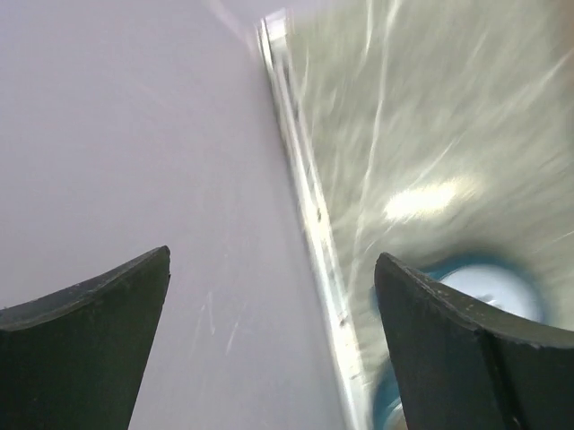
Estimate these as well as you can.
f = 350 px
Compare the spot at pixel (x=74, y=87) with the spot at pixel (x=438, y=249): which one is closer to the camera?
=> The spot at pixel (x=74, y=87)
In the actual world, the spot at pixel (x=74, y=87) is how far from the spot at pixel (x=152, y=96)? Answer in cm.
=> 6.9 cm
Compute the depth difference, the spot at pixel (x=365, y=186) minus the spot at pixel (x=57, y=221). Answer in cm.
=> 22.5 cm
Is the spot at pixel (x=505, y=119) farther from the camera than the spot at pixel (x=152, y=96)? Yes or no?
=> Yes
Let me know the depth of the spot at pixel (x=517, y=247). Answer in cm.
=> 35.5 cm
